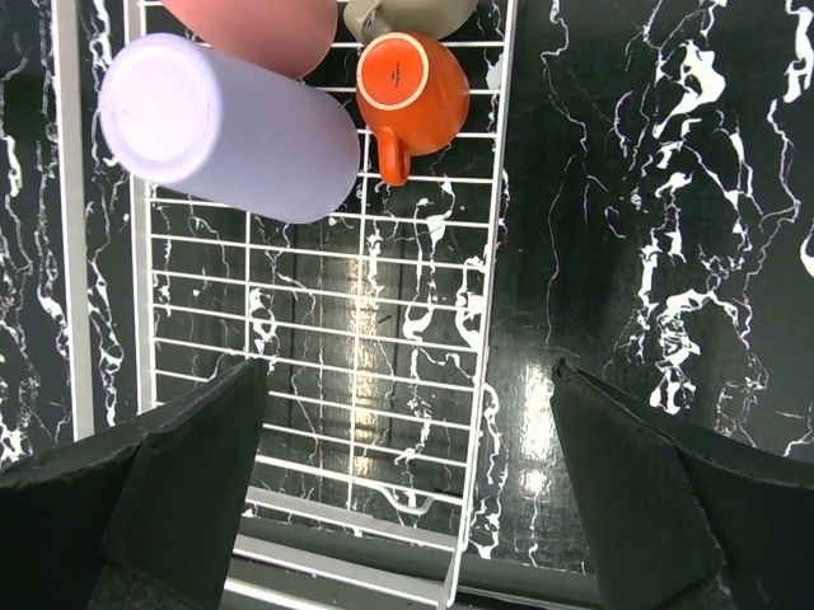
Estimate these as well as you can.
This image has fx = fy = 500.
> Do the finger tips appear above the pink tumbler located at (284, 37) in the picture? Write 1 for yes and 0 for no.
0
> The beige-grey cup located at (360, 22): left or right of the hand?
left
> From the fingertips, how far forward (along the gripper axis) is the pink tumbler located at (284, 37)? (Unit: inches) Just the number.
8.4
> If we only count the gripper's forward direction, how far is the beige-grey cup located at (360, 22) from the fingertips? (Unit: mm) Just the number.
206
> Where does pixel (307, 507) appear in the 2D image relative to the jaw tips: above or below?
below
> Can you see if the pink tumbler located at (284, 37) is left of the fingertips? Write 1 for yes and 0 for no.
1
